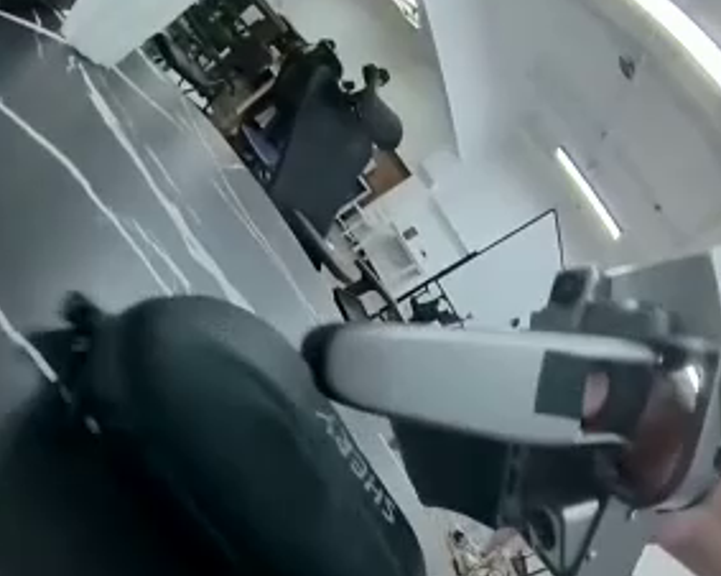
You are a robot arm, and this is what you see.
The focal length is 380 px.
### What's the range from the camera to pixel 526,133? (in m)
5.179 m

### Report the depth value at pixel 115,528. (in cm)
8.2 cm

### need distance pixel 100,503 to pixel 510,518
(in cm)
14.3 cm

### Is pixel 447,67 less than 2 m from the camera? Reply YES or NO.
NO

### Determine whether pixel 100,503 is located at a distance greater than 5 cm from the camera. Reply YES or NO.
YES

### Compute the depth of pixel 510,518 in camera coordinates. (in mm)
122 mm

